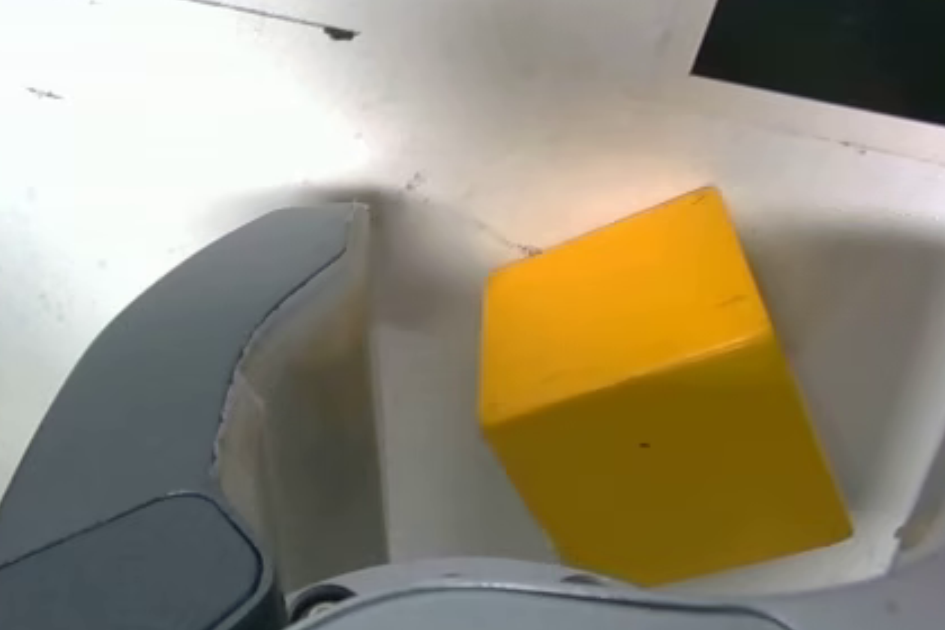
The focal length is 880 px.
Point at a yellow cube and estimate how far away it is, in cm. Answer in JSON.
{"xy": [658, 399], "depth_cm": 11.4}
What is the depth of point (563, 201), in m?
0.144
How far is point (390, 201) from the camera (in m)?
0.149
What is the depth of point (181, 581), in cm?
6.9
